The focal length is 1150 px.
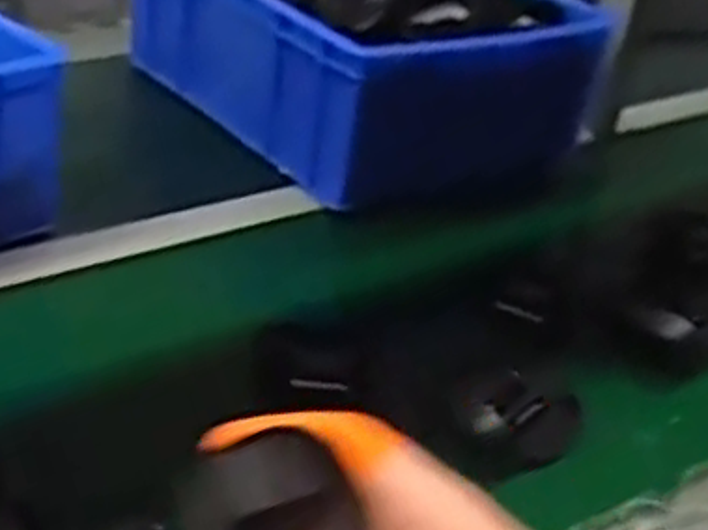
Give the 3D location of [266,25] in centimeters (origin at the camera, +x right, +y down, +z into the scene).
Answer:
(-7.7, -20.6, 100.6)

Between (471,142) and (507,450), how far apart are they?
0.415 m

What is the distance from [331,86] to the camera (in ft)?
3.110

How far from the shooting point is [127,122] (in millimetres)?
1179

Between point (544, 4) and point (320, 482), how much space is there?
801 mm

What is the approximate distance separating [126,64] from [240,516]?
0.906 m

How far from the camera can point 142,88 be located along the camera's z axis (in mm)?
1186

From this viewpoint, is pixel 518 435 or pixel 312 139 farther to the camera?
pixel 312 139

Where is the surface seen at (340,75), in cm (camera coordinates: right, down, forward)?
(-1.2, -15.1, 94.1)

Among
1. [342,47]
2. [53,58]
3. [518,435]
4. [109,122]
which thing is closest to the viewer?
[518,435]

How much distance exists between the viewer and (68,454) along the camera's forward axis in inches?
24.62

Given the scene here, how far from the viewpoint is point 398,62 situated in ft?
3.127

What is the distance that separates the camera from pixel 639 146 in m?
1.225

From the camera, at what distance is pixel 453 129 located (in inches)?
41.05

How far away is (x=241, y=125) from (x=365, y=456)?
72.7cm

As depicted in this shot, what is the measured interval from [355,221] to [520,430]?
368 millimetres

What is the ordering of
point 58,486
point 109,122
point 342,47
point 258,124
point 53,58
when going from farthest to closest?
point 109,122 > point 258,124 > point 342,47 > point 53,58 > point 58,486

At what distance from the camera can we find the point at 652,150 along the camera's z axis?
1218 mm

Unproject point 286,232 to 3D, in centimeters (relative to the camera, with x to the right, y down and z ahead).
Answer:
(-6.0, -2.8, 100.7)

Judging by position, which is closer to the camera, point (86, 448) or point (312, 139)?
point (86, 448)

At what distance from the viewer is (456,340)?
796 millimetres

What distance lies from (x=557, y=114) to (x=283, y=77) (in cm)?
27.2
